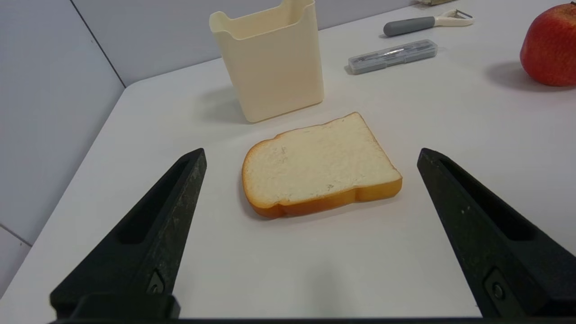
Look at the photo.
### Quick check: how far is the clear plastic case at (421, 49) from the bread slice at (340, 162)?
264 millimetres

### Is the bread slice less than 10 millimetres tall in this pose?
no

